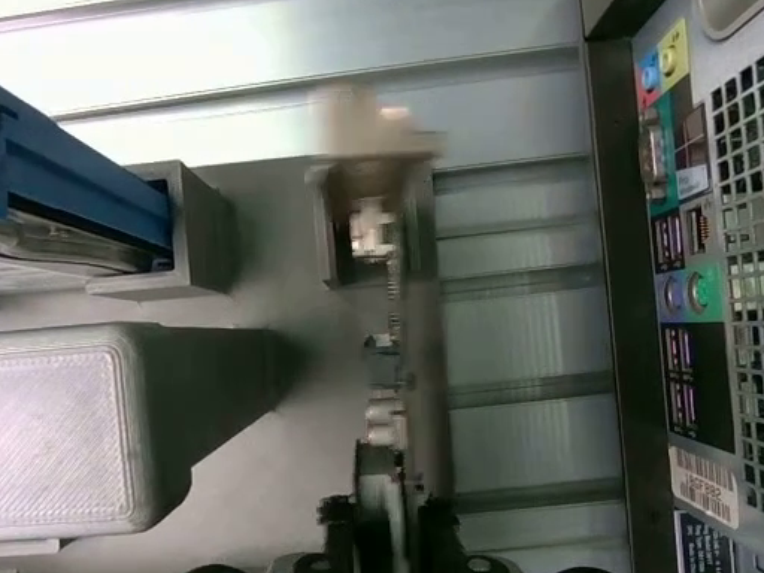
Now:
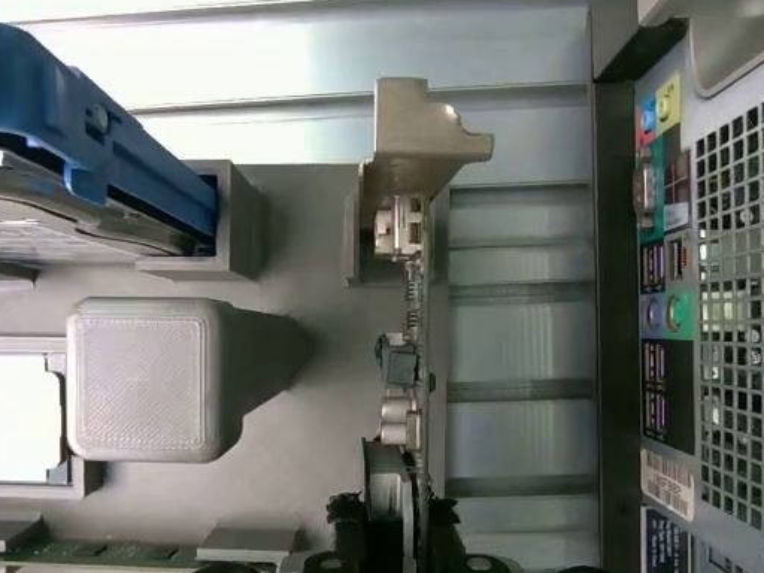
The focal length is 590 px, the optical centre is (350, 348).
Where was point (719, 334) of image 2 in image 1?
[757, 313]
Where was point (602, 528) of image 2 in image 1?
[633, 538]
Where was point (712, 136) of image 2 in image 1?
[731, 83]
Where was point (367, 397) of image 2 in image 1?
[358, 406]
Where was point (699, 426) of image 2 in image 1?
[737, 419]
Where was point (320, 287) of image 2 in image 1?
[299, 293]
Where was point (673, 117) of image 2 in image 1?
[681, 69]
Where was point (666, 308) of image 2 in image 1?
[687, 287]
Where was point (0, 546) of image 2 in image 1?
out of view
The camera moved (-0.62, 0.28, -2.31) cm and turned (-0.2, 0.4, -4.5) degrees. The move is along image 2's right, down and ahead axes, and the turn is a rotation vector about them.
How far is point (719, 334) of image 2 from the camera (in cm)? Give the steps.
In image 1: (757, 313)
Lens distortion: small
With the camera's turn undone = (757, 313) rotated by (0.2, -0.4, 4.5) degrees = (753, 343)
Shift in x = 753 − 719 = 34 px
Pixels from centre = 753 − 350 = 403 px
Depth = (focal length × move right − pixels from centre × move ahead) / shift = (590 × (-0.62) − 403 × (-2.31)) / 34 = (-365.8 − (-930.93)) / 34 = 565.13 / 34 = 16.6 cm
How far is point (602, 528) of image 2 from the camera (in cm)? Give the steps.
In image 1: (633, 538)
Lens distortion: small
With the camera's turn undone = (633, 538) rotated by (0.2, -0.4, 4.5) degrees = (612, 556)
Shift in y = 556 − 528 = 28 px
Pixels from centre = 556 − 348 = 208 px
Depth = (focal length × move down − pixels from centre × move ahead) / shift = (590 × 0.28 − 208 × (-2.31)) / 28 = (165.2 − (-480.48)) / 28 = 645.68 / 28 = 23.1 cm
